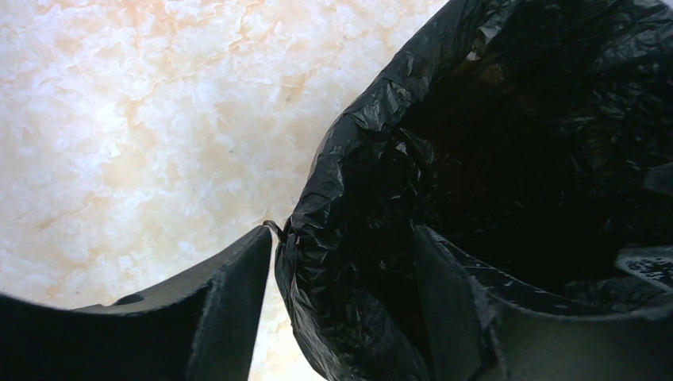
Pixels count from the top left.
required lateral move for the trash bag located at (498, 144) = right
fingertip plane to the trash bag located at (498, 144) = 0.163 m
